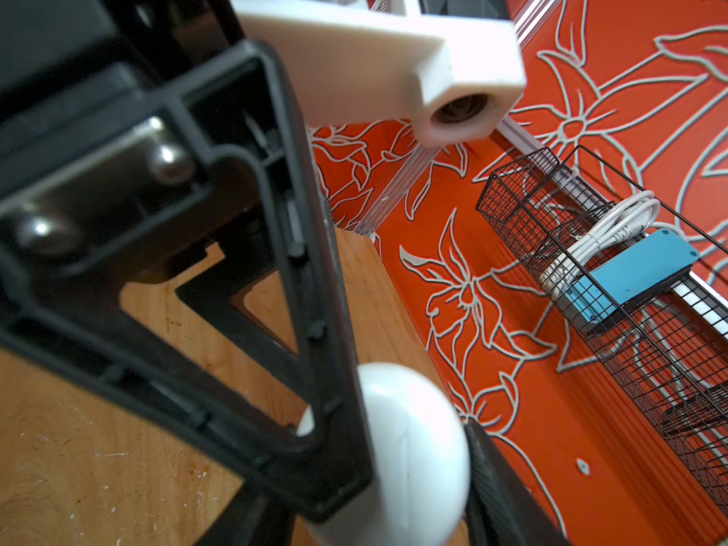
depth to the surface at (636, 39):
45.8 cm.
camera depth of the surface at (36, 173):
4.6 cm.
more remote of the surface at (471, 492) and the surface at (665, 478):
The surface at (665, 478).
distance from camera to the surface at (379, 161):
72.1 cm.
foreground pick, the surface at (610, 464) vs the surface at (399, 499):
The surface at (399, 499).
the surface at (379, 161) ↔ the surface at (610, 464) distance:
66.7 cm.
